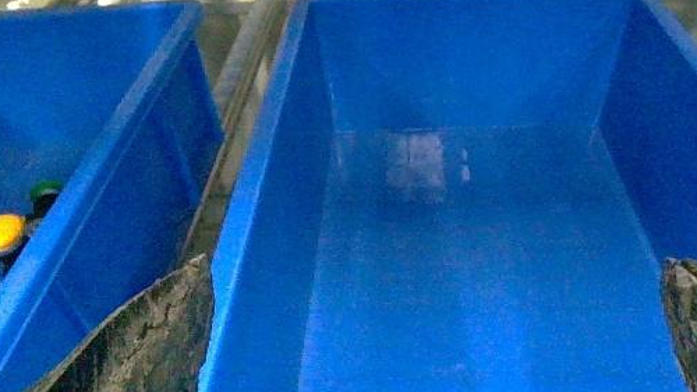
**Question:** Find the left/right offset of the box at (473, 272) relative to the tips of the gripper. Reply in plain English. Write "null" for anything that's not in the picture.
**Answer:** The off-center distance of the box at (473, 272) from the gripper centerline is 68 mm right.

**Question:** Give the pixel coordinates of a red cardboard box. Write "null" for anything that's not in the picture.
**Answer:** null

